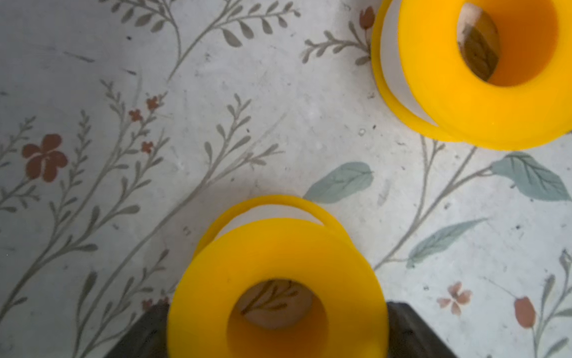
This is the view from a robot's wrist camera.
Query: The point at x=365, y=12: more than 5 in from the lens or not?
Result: no
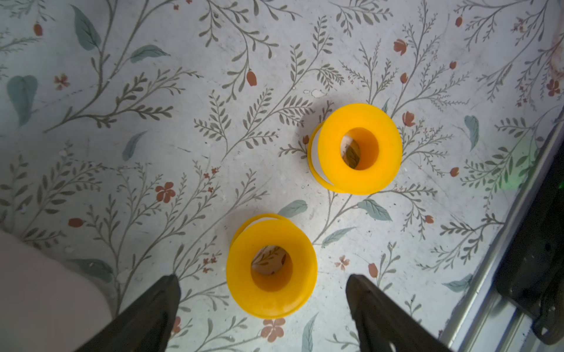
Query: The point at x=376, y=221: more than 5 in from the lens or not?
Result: yes
